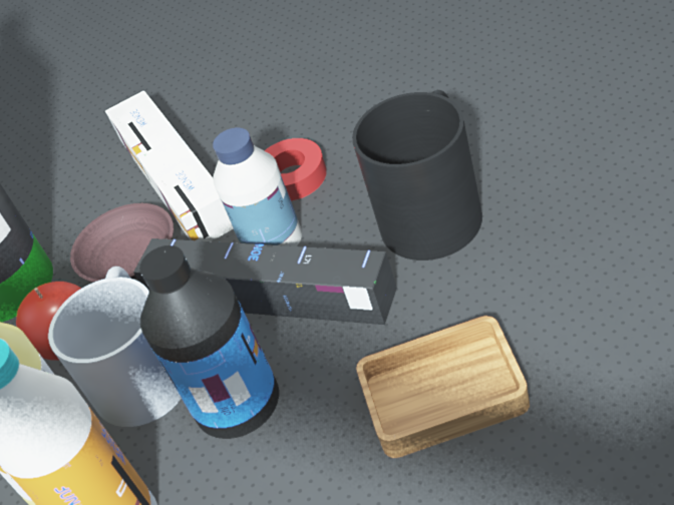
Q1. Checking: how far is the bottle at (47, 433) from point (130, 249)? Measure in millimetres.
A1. 325

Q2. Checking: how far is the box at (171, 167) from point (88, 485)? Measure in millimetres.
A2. 356

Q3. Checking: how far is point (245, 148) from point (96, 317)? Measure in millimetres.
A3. 174

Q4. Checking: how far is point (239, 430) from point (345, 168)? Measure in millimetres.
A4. 284

